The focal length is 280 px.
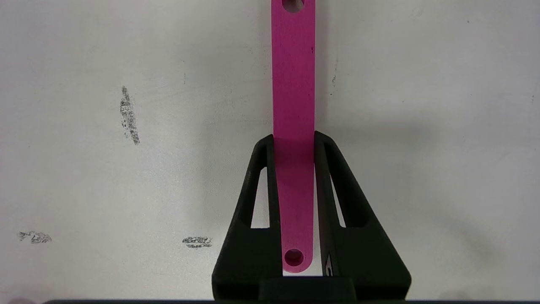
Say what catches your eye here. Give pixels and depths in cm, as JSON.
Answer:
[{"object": "loose pink bar", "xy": [293, 84], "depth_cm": 14.4}]

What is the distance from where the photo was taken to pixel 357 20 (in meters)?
0.117

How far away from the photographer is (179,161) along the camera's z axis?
129mm

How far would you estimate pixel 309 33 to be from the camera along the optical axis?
0.452ft

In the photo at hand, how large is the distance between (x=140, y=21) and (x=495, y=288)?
0.214 m

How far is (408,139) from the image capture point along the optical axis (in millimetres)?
126

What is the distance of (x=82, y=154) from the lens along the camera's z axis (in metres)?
0.129

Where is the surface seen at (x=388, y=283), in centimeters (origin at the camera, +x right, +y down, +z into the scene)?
(3.8, 4.1, 8.8)

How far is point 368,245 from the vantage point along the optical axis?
10.0cm

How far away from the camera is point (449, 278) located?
0.139m

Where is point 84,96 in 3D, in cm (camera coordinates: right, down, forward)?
(-8.5, -2.7, 12.4)

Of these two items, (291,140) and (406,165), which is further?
(291,140)

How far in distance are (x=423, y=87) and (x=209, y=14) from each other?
99 mm

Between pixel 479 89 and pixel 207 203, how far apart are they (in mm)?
135

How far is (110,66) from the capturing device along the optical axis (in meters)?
0.122

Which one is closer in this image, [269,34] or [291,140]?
[269,34]

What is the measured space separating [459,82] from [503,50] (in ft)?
0.072
